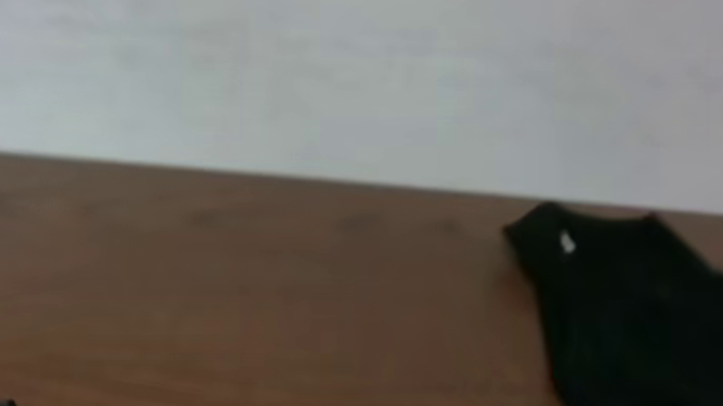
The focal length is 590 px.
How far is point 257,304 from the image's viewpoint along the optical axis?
1.377ft

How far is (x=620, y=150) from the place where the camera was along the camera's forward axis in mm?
605

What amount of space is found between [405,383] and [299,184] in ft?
0.944

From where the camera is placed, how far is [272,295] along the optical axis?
1.413 ft

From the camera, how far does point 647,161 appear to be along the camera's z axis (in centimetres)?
60.9

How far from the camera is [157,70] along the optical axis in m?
0.575

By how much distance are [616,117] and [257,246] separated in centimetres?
36.4

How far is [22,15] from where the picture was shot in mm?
552

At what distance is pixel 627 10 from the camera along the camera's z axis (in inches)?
21.52

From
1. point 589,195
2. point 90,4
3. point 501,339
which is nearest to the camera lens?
point 501,339

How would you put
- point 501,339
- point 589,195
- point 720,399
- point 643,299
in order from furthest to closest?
point 589,195
point 643,299
point 501,339
point 720,399

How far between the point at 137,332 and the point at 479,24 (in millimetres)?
395

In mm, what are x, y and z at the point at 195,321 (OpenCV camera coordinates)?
(-115, 82, 395)

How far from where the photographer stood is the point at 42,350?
353 millimetres

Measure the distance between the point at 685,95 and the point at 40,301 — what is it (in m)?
0.583

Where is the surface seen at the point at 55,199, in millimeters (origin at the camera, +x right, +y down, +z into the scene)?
(-285, -4, 528)

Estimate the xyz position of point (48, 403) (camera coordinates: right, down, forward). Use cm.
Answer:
(-17.9, 11.4, 31.7)

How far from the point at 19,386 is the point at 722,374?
428 millimetres

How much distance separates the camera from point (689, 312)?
0.445 m

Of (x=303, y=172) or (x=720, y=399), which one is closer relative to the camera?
(x=720, y=399)

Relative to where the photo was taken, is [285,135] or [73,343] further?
[285,135]

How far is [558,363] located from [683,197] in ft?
1.075

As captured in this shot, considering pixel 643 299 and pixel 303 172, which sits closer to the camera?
pixel 643 299
